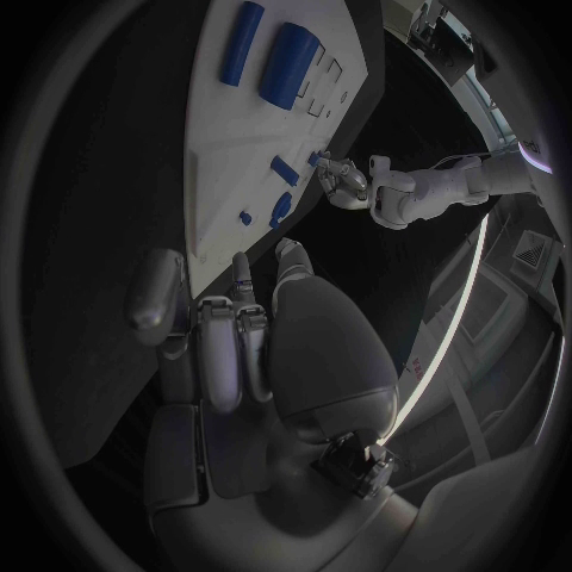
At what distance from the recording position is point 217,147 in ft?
0.35

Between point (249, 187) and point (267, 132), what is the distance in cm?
5.7

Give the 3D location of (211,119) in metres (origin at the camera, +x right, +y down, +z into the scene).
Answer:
(-0.053, -0.099, 0.088)

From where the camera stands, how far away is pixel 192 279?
8.27 inches

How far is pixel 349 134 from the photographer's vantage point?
43.4 cm

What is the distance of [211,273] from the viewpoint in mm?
260

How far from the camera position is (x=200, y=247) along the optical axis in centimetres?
16.2

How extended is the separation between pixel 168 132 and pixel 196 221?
6.9 centimetres

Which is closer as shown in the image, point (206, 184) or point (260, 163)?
point (206, 184)

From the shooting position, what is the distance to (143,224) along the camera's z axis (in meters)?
0.10

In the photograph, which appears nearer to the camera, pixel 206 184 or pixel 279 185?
pixel 206 184

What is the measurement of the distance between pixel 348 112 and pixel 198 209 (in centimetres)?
42.2

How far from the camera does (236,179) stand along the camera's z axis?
0.15 meters

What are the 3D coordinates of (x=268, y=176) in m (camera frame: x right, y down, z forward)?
(-0.019, -0.121, 0.203)

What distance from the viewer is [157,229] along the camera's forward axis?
0.11 metres
